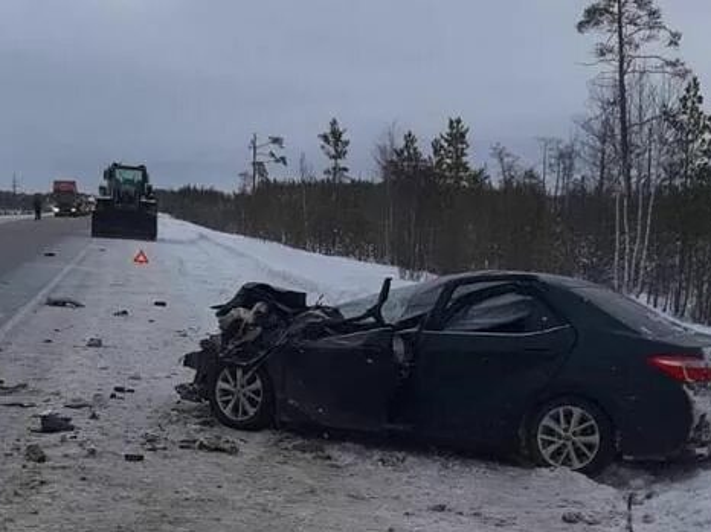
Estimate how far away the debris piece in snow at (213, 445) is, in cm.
695.7
